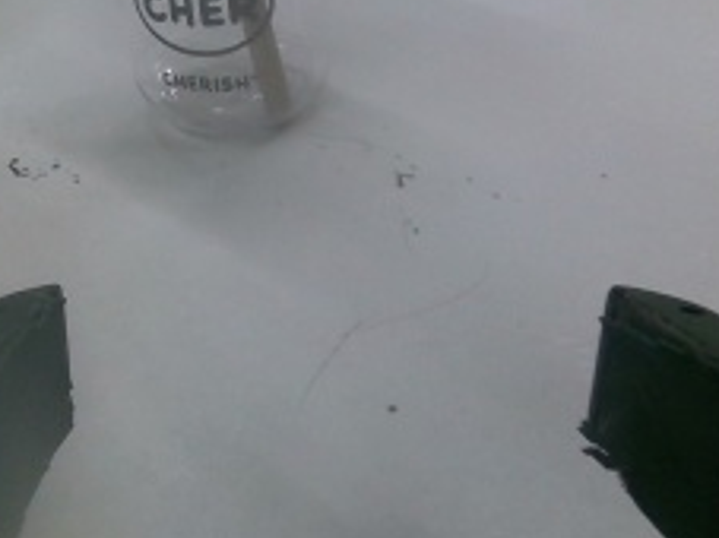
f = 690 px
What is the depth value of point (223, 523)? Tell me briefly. It's about 6 in away.
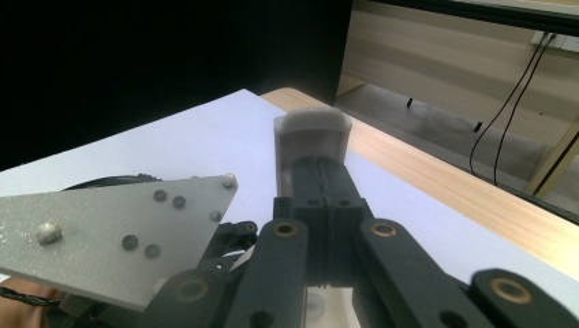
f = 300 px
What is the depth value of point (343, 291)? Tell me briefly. It's about 9 in away.
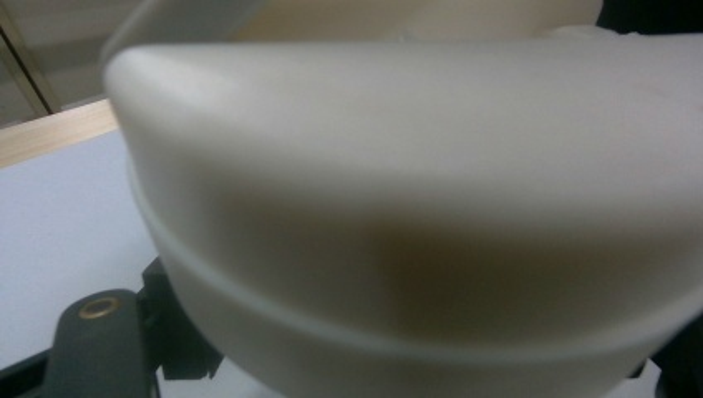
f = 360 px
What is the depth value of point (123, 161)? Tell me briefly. It's about 8 in away.
